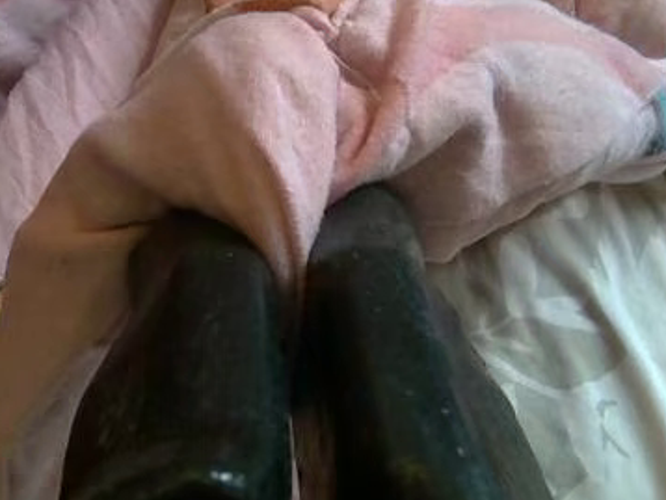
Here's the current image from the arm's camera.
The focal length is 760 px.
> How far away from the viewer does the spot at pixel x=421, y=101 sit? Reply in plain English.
The distance from the camera to the spot at pixel x=421, y=101 comes out to 8.8 centimeters.
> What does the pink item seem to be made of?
Soft fabric
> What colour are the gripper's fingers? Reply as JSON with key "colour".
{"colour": "black"}
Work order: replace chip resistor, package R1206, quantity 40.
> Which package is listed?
R1206
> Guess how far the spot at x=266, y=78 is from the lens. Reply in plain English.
The distance from the camera to the spot at x=266, y=78 comes out to 7.5 centimeters.
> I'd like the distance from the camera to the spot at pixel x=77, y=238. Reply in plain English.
The distance from the camera to the spot at pixel x=77, y=238 is 8.9 centimeters.
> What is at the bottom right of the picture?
It is a pale cloth with a faint printed pattern.
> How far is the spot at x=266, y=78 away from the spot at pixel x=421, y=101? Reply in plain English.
Between the spot at x=266, y=78 and the spot at pixel x=421, y=101, the distance is 2.1 centimeters.
